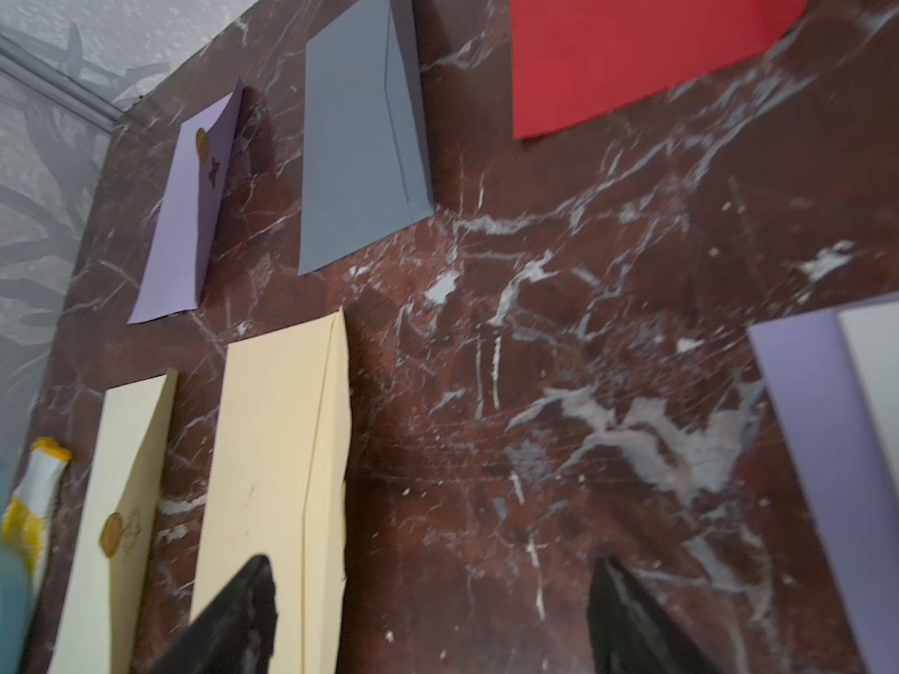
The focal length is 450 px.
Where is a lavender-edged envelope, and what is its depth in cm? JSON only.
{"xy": [203, 149], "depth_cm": 36.9}
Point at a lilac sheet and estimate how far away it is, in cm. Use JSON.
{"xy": [799, 344], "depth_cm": 15.5}
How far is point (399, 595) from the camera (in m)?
0.21
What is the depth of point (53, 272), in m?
0.60
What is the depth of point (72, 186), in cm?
63.3
